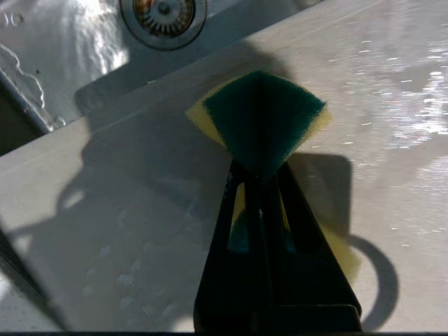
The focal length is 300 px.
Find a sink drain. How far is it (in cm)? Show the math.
Pixel: (164, 21)
Opposite edges: (127, 25), (203, 25)
Size in pixels = 203 − 127 = 76 px
Real size ≈ 10.9 cm
Distance from the camera = focal length × real size ÷ size in pixels = 300 × 10.9 ÷ 76 = 43.0 cm
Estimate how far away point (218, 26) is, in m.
0.452
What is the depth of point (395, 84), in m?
0.128
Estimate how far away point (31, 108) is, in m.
0.418
